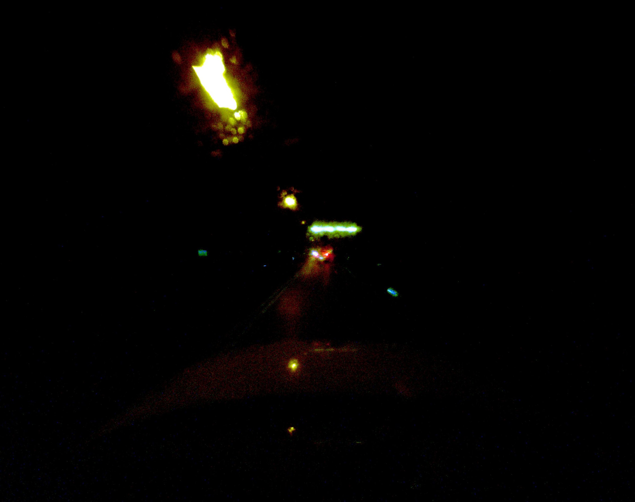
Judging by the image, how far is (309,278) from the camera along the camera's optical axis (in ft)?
125

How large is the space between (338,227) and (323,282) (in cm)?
897

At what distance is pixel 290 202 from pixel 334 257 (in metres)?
22.5

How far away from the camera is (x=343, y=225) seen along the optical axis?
125ft

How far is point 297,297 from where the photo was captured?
8.06m

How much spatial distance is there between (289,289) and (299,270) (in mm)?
8762

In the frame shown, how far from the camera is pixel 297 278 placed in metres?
13.3

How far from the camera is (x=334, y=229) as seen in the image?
3809 cm

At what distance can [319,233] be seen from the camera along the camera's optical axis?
3814cm

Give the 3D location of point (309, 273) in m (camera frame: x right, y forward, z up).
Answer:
(-1.97, 38.04, -3.77)

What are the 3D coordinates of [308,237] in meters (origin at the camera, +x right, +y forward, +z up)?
(-2.11, 38.08, 1.96)

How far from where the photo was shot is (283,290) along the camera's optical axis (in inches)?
369

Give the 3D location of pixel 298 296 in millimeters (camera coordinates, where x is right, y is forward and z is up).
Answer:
(-810, 8025, -1576)

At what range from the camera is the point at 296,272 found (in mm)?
16812

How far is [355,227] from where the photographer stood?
38.0 meters
